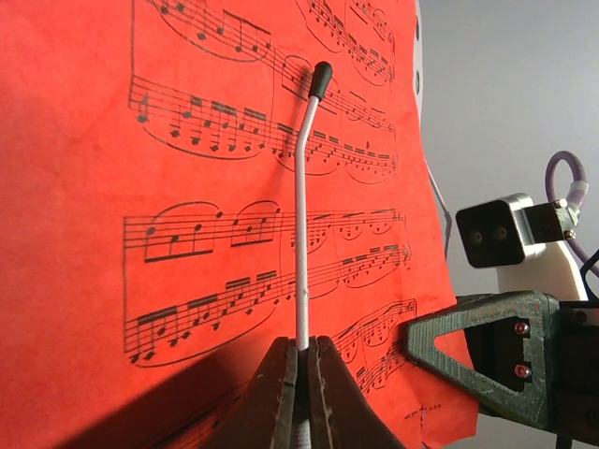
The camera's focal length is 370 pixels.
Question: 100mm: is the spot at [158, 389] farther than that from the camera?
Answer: No

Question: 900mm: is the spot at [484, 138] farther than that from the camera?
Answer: No

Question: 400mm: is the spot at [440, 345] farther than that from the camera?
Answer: No

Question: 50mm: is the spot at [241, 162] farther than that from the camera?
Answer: Yes

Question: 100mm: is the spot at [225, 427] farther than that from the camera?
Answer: No

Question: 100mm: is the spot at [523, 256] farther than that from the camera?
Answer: Yes

